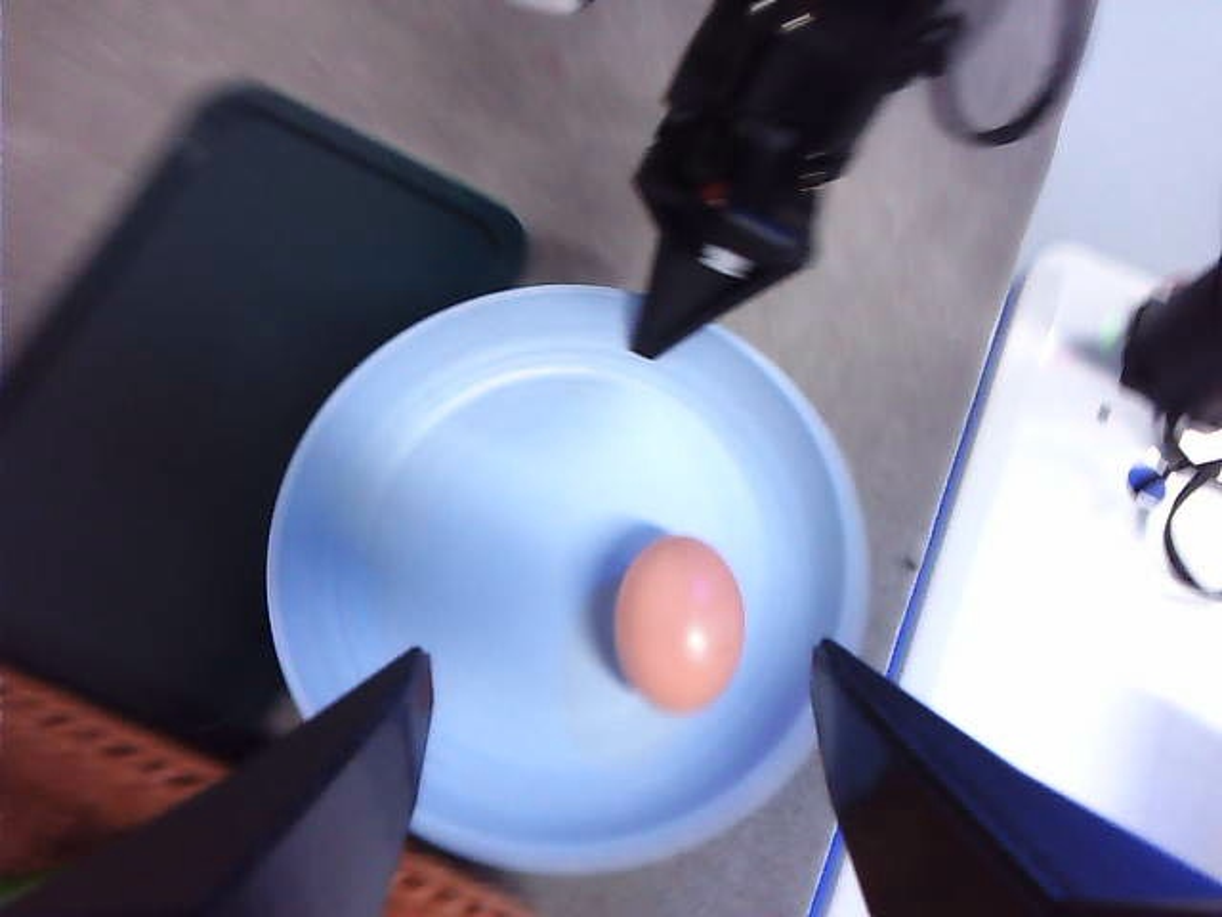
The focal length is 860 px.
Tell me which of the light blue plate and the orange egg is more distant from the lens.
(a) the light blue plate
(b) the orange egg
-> (a) the light blue plate
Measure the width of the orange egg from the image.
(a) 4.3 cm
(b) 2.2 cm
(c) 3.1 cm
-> (a) 4.3 cm
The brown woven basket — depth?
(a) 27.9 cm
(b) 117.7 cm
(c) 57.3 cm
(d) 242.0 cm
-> (a) 27.9 cm
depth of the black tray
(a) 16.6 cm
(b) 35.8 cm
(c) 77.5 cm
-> (b) 35.8 cm
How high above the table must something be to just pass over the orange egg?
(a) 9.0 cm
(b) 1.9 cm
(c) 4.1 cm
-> (a) 9.0 cm
